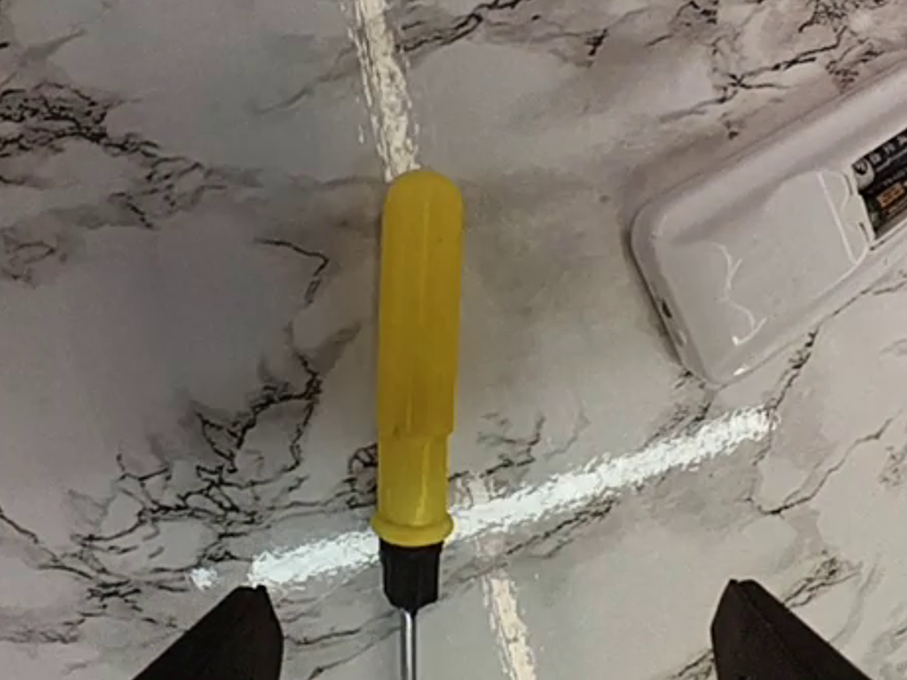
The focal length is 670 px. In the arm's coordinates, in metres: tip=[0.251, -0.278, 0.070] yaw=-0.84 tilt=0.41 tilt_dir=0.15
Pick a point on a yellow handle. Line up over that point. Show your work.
Yellow handle: pixel (422, 225)
Going straight down, the gripper lands at: (444, 504)
Gap right in the picture ≈ -0.002 m
Gap up in the picture ≈ 0.061 m
Picture right, in the arm's axes = (cos(yaw), sin(yaw)) = (cos(-0.84), sin(-0.84)) = (0.667, -0.745)
Picture up, in the arm's axes = (-sin(yaw), cos(yaw)) = (0.745, 0.667)
Move = gap right · picture right + gap up · picture up = -0.002 · (0.667, -0.745) + 0.061 · (0.745, 0.667) = (0.044, 0.042) m
Goal = tip + move = (0.251, -0.278) + (0.044, 0.042) = (0.295, -0.236) m
Distance to move = √(0.044² + 0.042²) = 0.061 m
Already lined up (within 0.02 m)? 0.061 ≥ 0.02, so no
